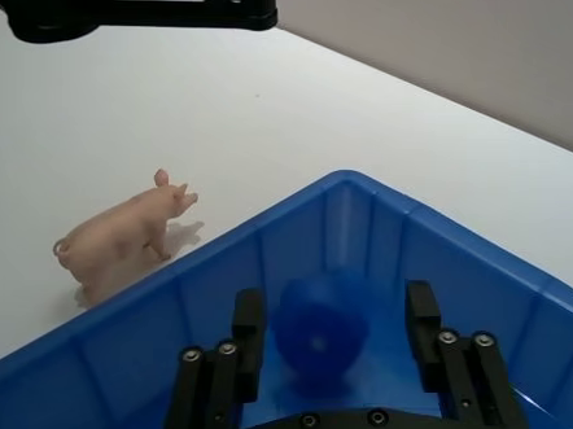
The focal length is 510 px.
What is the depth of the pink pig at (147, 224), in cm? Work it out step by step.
Actual span ~ 8.7 cm
Opposite edges: (74, 275), (193, 194)
Apparent span = sqrt((193 - 74)**2 + (275 - 194)**2) = 144 px
Distance from the camera = focal length * actual span / apparent span = 510 * 8.7 / 144 = 30.8 cm
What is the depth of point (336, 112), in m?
0.496
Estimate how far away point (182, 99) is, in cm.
50.9
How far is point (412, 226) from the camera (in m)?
0.267
